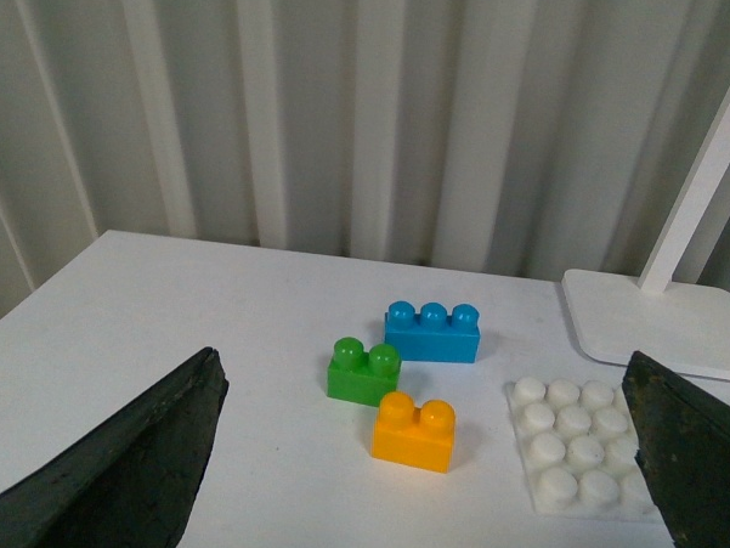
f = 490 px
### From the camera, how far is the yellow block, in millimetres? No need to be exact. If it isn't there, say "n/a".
From the lens, the yellow block is about 386 mm away.

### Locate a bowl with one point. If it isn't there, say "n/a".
n/a

